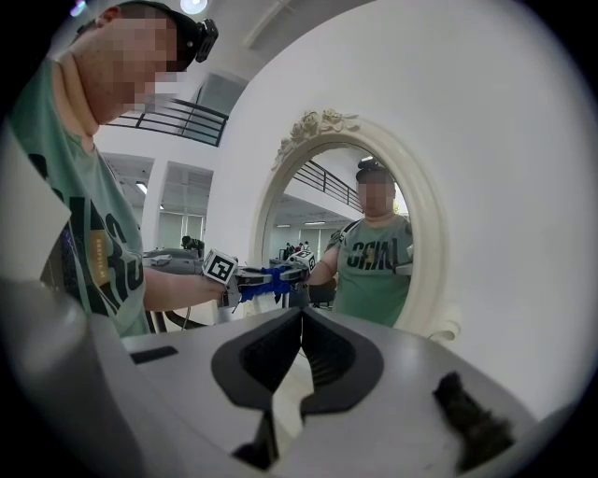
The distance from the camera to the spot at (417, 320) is 0.142 m.
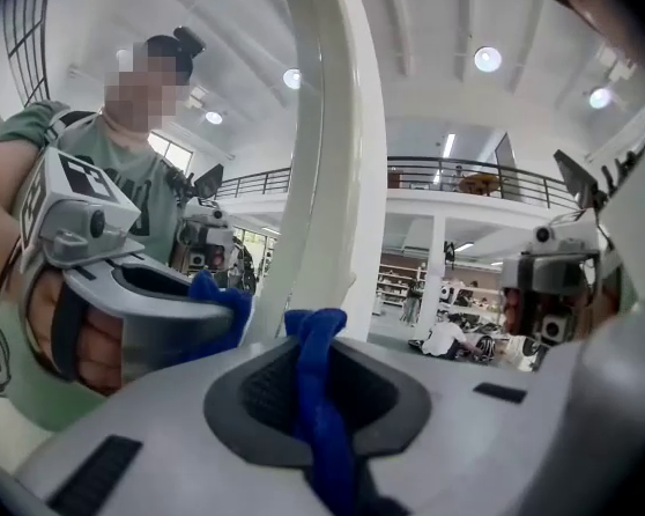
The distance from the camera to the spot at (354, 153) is 0.148 m.
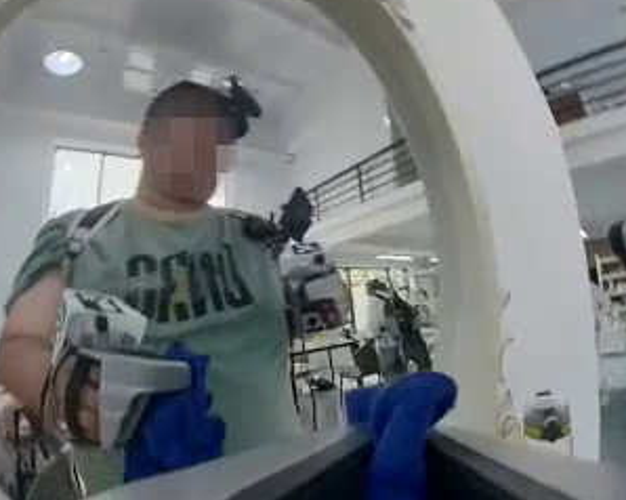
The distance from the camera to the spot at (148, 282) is 0.515 m.
